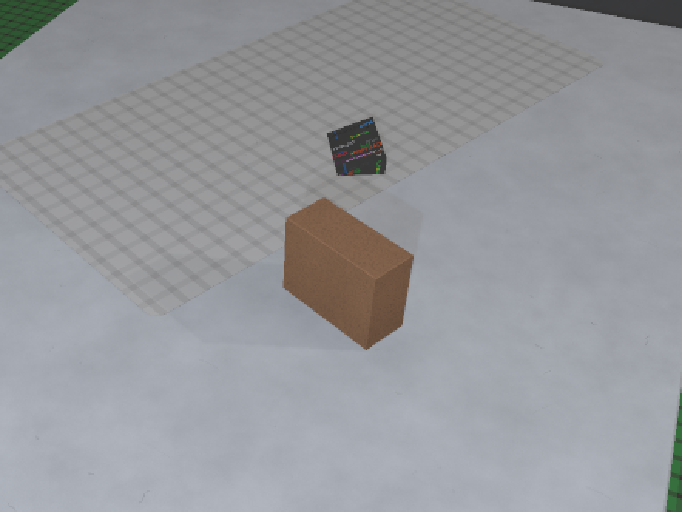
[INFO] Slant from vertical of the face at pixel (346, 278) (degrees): 0
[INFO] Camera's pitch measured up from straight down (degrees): 50
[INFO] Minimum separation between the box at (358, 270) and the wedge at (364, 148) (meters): 0.140
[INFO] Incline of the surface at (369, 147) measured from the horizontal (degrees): 21
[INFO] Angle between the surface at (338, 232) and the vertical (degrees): 90
